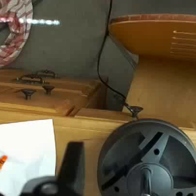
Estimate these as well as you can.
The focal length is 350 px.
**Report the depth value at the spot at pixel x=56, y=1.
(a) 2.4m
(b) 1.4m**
b

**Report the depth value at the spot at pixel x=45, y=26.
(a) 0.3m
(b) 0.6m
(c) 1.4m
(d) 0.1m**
c

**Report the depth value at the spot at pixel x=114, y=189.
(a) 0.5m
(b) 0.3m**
a

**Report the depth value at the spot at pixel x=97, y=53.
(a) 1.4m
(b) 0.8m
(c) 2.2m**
a

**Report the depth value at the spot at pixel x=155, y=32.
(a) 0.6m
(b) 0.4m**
a

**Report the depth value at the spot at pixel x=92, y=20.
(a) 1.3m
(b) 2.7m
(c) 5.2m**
a

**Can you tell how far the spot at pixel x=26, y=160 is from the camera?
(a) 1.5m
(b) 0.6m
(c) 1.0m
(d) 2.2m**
b

